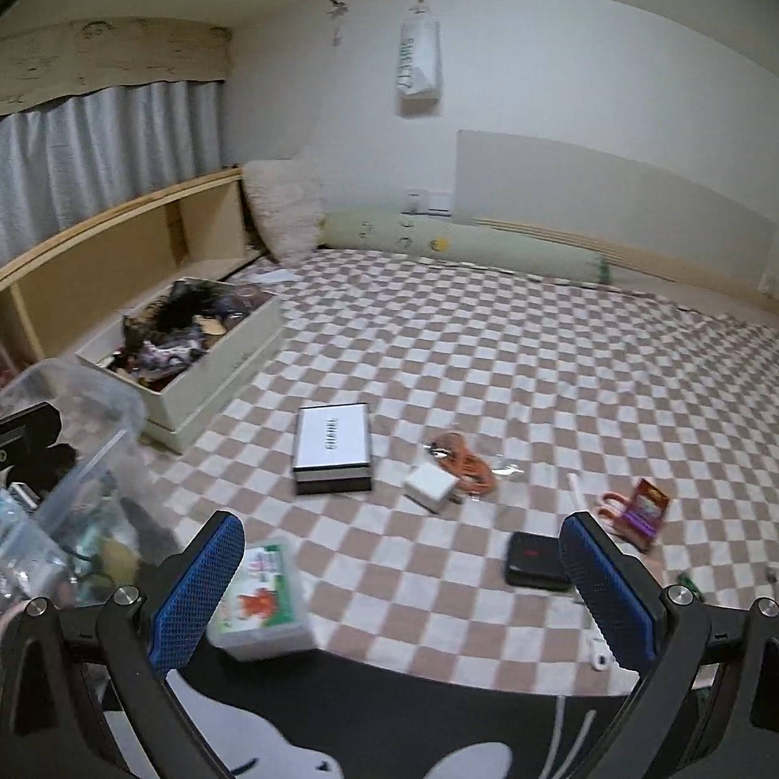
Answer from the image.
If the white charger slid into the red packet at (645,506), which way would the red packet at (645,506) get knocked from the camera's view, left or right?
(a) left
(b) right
(b)

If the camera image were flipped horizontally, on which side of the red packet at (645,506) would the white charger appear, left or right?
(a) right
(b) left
(a)

